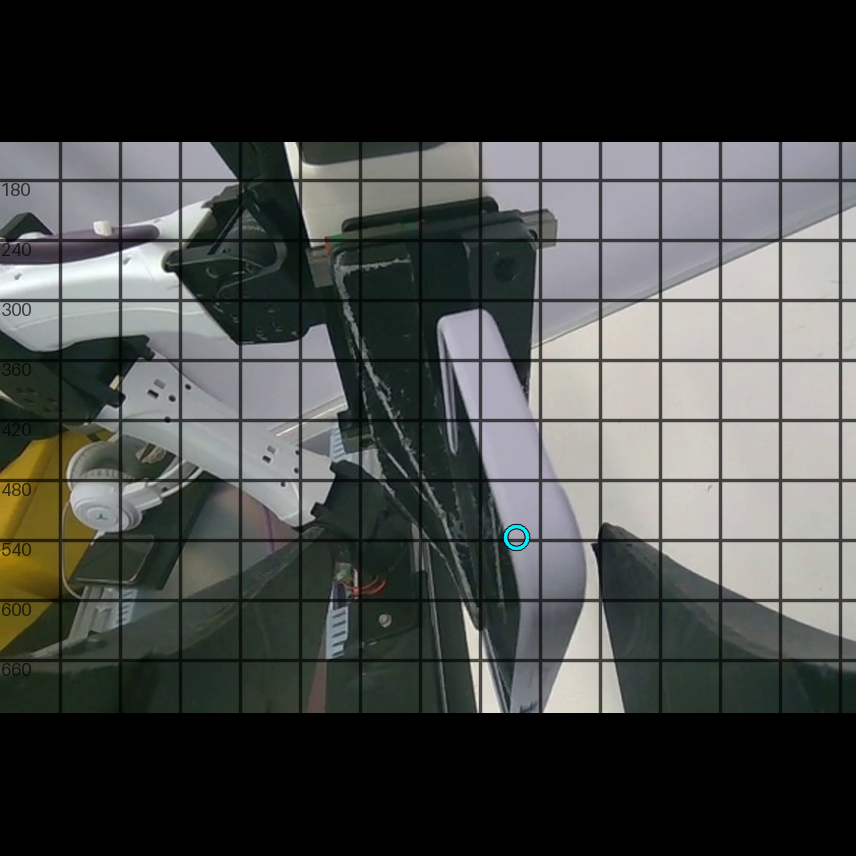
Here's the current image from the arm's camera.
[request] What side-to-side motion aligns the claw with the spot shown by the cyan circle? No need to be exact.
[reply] Right 9 mm.
